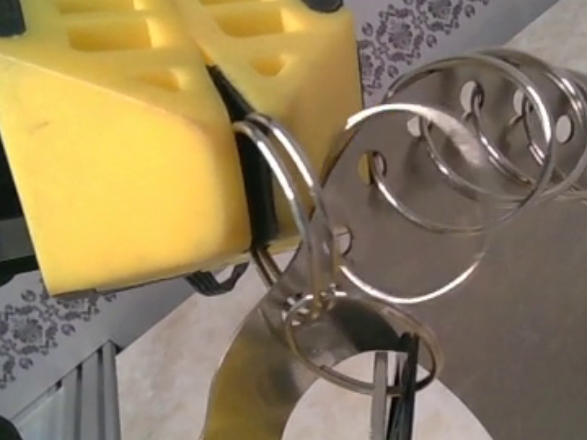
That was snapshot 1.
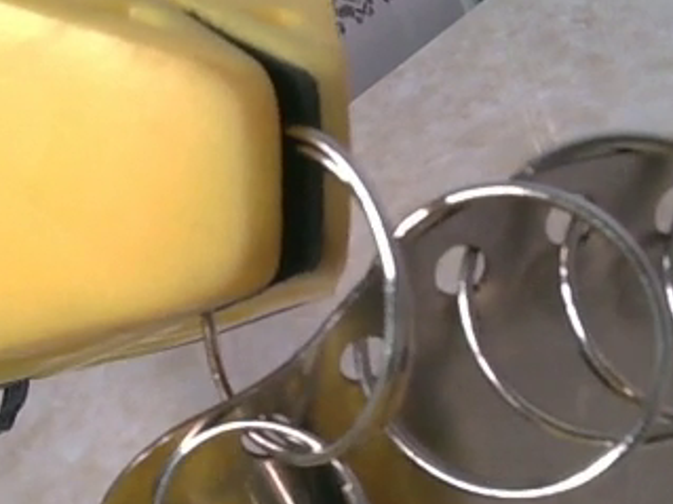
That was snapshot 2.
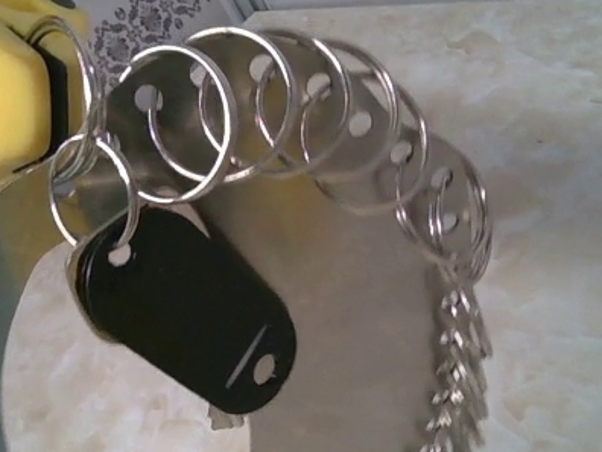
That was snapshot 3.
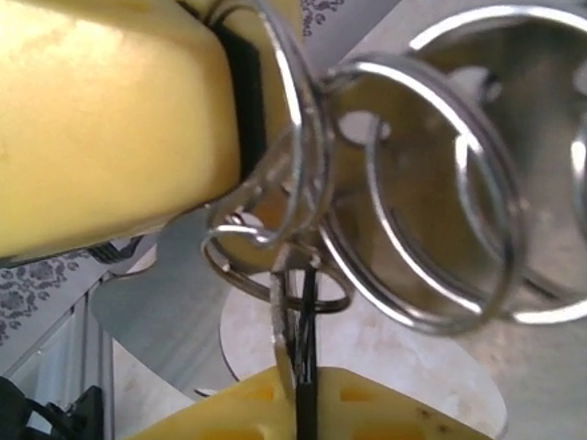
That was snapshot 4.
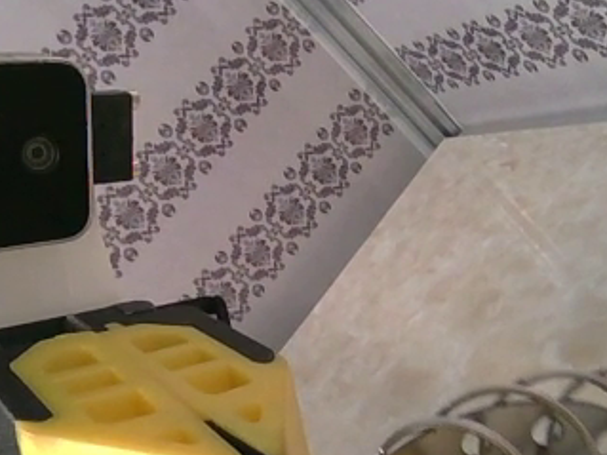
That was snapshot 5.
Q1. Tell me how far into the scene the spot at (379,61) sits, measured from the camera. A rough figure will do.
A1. 840 mm.

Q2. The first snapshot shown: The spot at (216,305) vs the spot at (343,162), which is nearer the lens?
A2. The spot at (343,162).

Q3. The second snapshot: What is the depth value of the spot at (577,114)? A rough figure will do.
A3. 551 mm.

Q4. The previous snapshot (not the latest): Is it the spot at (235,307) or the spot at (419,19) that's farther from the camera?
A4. The spot at (419,19).

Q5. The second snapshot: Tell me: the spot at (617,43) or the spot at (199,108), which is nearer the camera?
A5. The spot at (199,108).

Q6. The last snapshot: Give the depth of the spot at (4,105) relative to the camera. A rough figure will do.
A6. 160 mm.

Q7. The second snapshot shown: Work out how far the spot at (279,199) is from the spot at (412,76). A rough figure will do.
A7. 685 mm.

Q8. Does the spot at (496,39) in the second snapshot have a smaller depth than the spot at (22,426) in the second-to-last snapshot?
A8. No.

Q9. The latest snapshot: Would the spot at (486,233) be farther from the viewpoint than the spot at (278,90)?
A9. No.

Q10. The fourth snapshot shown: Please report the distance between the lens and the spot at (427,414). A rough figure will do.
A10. 74 mm.

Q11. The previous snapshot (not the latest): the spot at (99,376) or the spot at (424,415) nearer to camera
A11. The spot at (424,415).

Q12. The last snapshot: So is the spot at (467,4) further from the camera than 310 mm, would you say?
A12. Yes.

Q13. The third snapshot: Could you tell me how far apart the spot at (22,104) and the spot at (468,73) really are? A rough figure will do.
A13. 452 mm.

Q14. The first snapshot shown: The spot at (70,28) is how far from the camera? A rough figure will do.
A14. 89 mm.

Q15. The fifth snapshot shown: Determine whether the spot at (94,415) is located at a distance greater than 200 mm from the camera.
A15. No.

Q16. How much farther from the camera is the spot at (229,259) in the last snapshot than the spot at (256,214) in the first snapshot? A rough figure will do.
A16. 730 mm.

